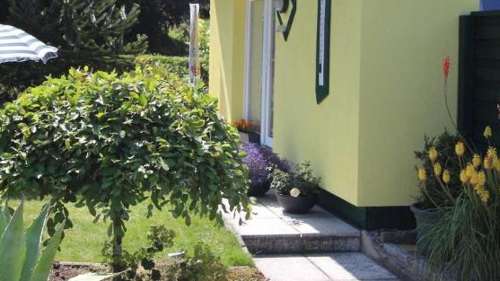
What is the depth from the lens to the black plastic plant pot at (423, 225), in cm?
536.7
